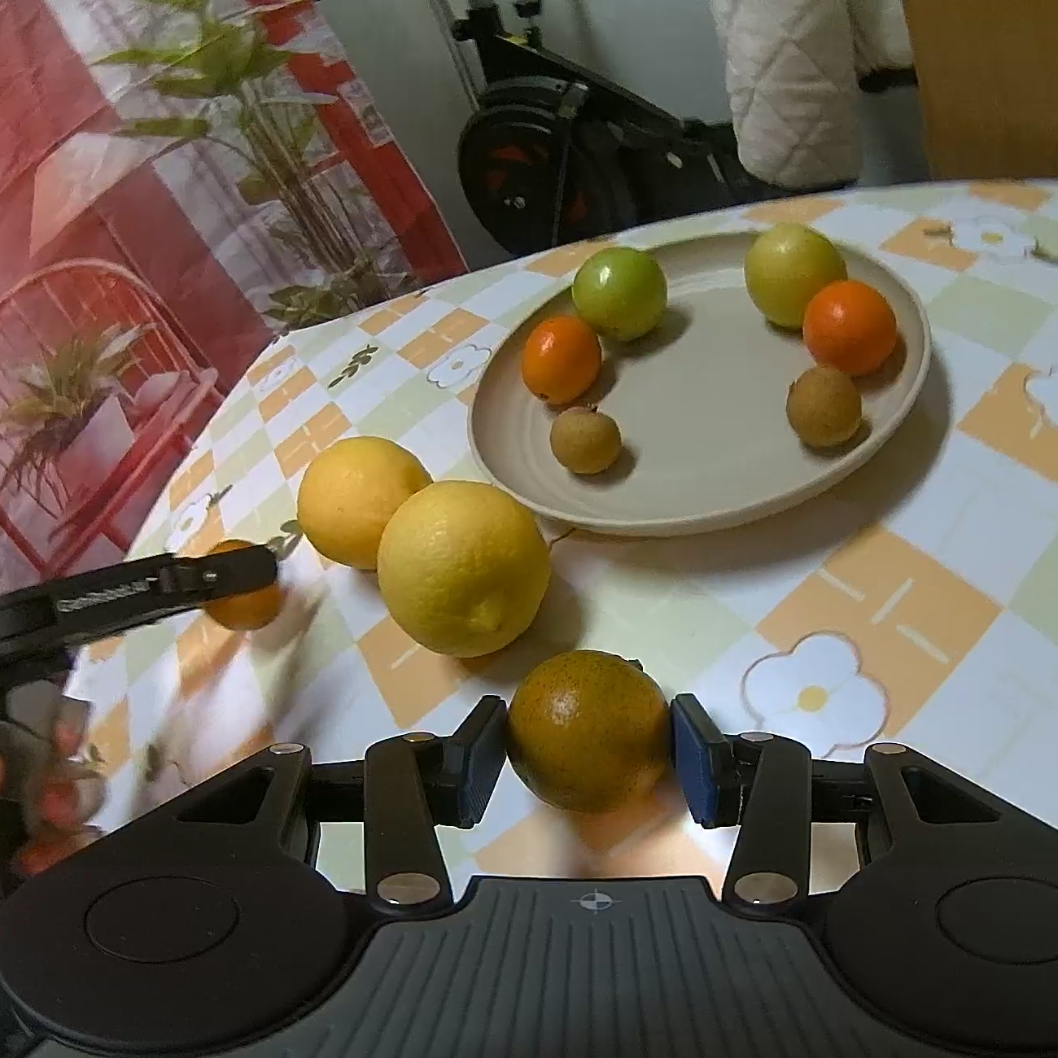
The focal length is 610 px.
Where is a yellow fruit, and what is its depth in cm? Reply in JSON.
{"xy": [464, 556], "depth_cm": 17.4}
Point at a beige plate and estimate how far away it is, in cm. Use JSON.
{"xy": [695, 395], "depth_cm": 24.4}
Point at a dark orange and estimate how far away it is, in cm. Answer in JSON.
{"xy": [849, 328], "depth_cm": 19.7}
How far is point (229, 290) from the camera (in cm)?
75.9
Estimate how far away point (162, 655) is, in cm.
29.7
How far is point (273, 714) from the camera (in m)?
0.234
